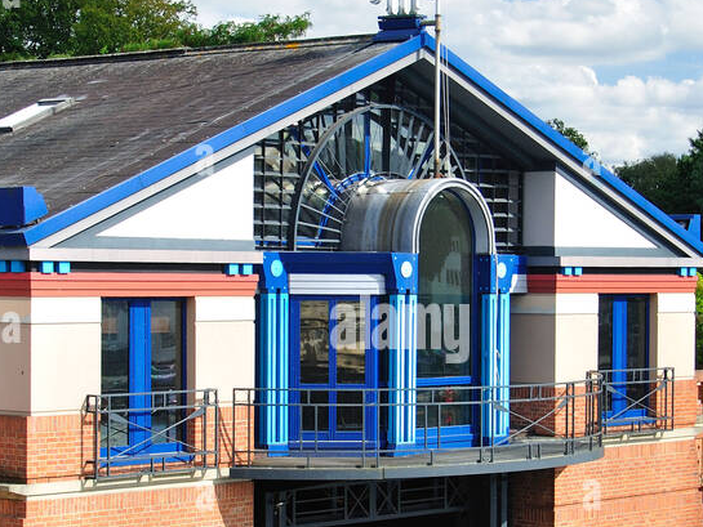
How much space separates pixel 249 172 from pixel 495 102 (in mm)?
4475

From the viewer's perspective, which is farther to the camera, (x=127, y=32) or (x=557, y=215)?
(x=127, y=32)

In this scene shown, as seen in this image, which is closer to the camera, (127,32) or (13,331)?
(13,331)

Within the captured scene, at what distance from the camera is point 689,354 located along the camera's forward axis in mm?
29776

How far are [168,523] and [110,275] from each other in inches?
125

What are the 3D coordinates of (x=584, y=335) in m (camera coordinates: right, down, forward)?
(3.66, 1.13, 27.85)

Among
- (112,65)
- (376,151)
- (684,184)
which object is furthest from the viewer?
(684,184)

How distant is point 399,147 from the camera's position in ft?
84.0

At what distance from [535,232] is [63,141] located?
7.37 m

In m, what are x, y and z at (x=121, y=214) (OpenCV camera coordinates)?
(-2.75, -0.58, 21.54)

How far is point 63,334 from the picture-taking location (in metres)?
21.0

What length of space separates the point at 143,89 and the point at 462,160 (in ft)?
16.3

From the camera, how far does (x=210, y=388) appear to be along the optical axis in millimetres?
22626

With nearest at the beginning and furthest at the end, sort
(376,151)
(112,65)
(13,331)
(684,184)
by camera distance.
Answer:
(13,331), (376,151), (112,65), (684,184)

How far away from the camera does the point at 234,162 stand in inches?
902

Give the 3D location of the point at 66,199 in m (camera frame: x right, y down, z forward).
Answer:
(-3.42, -0.77, 21.62)

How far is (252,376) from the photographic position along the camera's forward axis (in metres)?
23.3

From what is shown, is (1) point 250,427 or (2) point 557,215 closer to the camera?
(1) point 250,427

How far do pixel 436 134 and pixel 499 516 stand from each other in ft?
19.2

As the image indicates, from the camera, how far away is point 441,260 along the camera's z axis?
2491 cm

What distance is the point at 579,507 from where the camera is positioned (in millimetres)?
27310

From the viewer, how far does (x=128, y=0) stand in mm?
65067

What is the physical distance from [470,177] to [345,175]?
2.78 metres
